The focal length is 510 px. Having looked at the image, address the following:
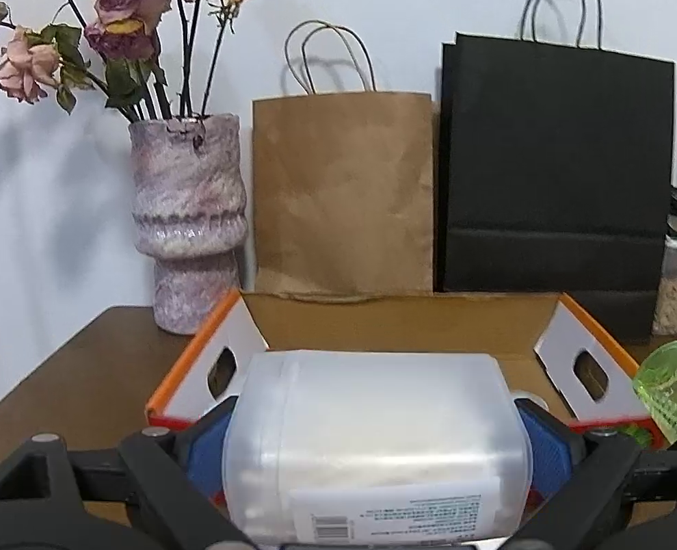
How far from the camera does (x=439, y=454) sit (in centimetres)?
10.9

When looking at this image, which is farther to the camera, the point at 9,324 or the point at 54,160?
the point at 9,324

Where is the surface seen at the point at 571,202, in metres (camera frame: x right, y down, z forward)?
(0.241, -0.077, 0.488)

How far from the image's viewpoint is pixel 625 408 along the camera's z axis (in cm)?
31.8

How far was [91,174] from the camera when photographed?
0.637 metres

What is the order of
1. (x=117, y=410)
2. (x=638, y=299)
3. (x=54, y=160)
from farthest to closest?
1. (x=54, y=160)
2. (x=638, y=299)
3. (x=117, y=410)

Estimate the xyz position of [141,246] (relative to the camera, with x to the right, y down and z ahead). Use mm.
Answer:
(-217, -31, 532)

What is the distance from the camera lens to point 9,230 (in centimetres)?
67.3

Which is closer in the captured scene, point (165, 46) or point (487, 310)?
point (487, 310)

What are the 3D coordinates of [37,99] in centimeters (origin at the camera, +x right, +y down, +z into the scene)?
(-29.8, -17.0, 41.6)

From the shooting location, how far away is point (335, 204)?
0.555m

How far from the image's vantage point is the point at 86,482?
8.6 centimetres

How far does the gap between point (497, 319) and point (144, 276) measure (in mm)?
468

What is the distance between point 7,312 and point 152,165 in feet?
1.482

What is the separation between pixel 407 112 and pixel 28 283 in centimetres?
61.5

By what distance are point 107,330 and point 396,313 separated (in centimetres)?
35.2

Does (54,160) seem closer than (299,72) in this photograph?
No

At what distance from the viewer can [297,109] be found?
1.812 feet

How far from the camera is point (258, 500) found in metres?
0.107

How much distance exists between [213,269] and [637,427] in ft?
1.459

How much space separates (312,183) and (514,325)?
265 millimetres

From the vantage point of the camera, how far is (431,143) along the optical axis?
537 mm

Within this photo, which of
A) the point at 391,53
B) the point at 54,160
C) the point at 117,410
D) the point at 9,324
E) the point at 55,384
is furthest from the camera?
the point at 9,324
